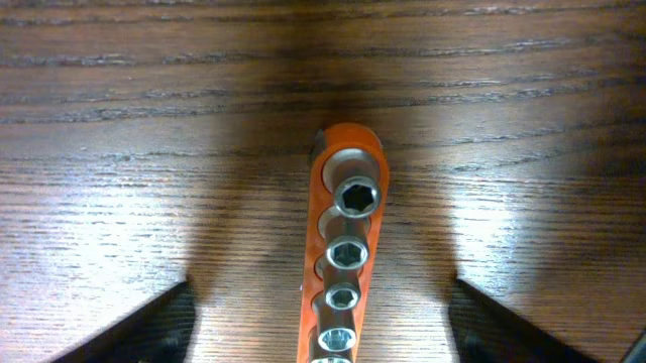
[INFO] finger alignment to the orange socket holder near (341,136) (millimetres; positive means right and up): (5, 51)
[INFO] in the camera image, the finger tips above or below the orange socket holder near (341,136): below
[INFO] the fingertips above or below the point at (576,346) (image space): above
